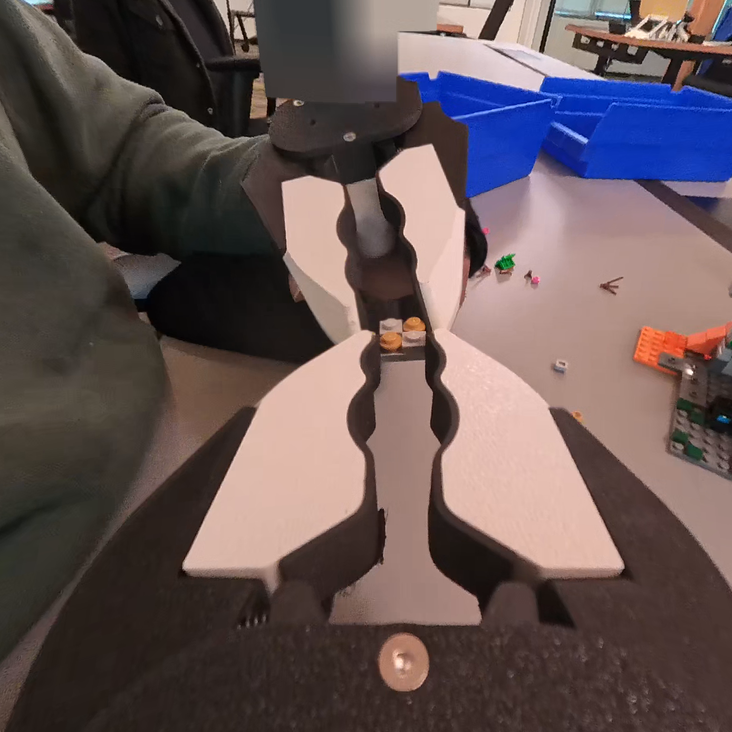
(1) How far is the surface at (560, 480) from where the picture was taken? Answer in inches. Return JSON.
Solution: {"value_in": 2.9}
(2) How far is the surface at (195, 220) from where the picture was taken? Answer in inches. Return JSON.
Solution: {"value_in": 13.4}
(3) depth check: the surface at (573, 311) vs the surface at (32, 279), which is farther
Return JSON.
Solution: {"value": "surface at (573, 311)"}
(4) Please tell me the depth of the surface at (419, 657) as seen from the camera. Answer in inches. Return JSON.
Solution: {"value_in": 2.0}
